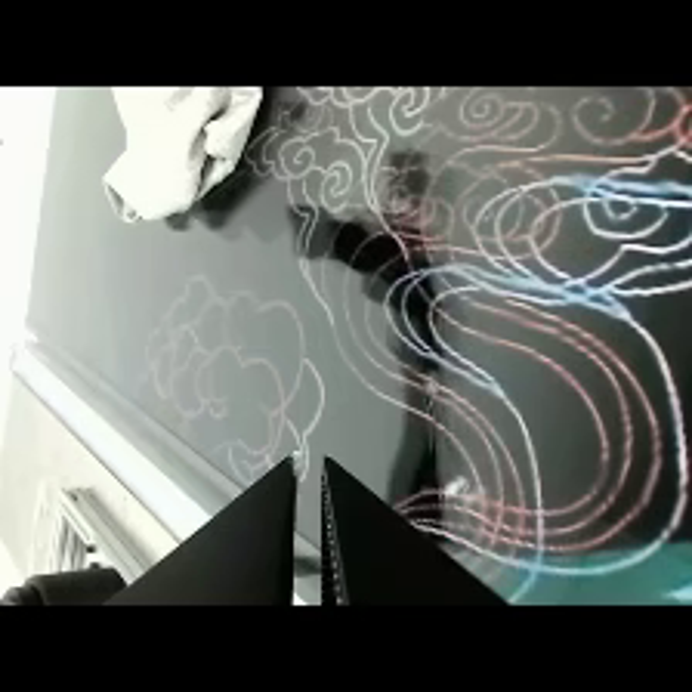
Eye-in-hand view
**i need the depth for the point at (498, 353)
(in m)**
The depth is 0.386m.

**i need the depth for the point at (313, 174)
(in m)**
The depth is 0.525m.

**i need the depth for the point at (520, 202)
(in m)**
The depth is 0.379m.

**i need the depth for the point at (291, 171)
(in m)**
The depth is 0.548m.

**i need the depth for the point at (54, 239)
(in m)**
The depth is 0.998m.

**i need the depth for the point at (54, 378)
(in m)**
The depth is 0.901m.

